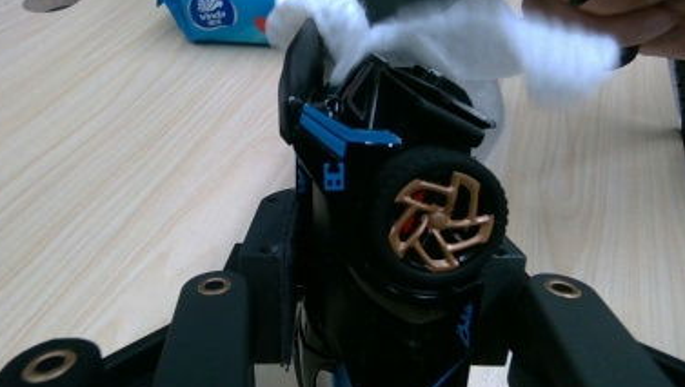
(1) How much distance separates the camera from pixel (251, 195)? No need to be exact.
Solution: About 222 mm.
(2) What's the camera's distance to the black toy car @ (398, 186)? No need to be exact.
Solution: About 64 mm.
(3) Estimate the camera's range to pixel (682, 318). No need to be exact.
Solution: About 189 mm.
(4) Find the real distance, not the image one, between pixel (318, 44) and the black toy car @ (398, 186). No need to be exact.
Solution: About 34 mm.
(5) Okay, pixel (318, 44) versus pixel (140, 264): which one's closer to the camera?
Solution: Pixel (318, 44).
